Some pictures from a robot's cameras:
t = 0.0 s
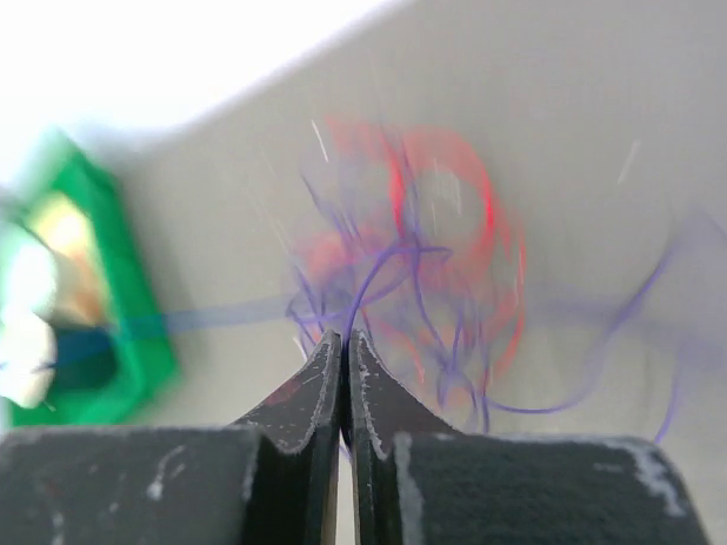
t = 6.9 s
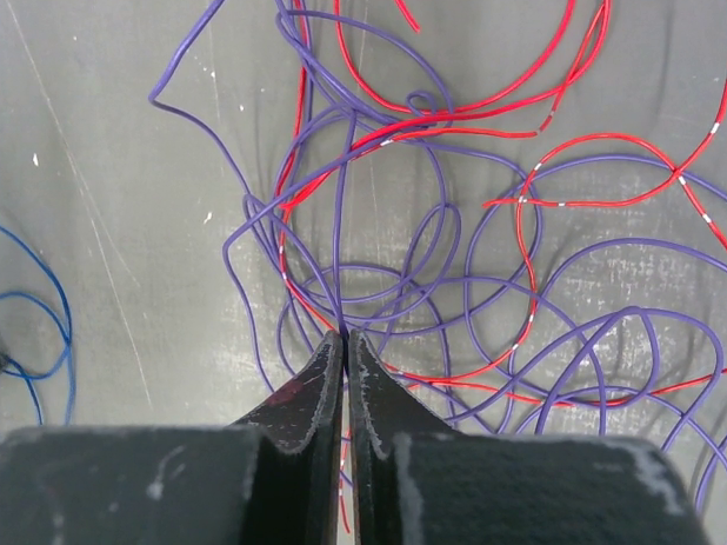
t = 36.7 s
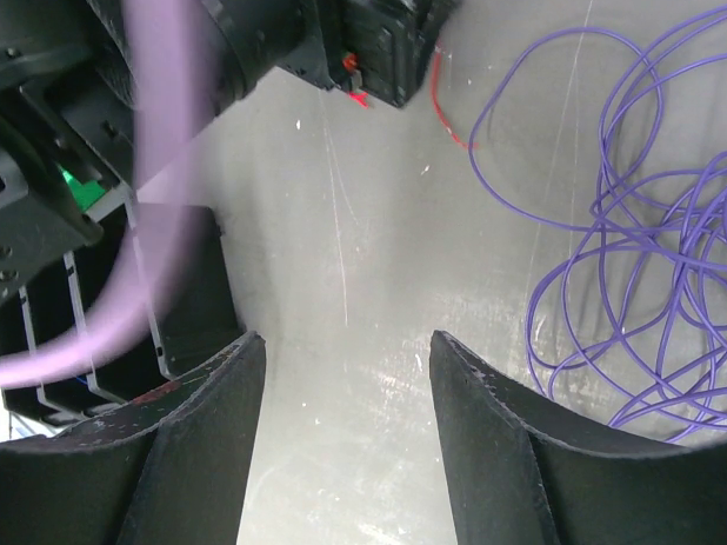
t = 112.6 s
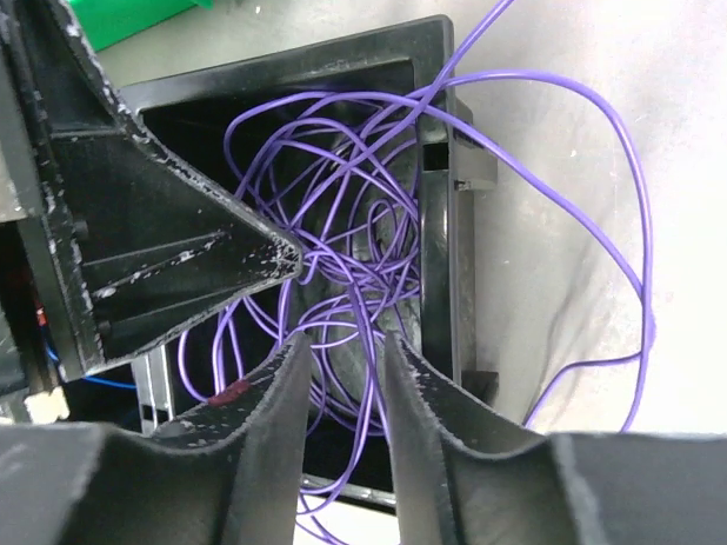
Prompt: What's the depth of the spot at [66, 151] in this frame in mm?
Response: 102 mm

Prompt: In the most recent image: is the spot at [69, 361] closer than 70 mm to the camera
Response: no

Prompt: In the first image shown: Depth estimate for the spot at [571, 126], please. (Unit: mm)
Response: 326 mm

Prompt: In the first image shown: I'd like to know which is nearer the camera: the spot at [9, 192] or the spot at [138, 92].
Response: the spot at [138, 92]

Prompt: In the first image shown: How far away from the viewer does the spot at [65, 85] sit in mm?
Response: 523 mm

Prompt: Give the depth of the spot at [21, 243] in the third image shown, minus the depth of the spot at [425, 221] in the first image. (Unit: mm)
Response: -214 mm

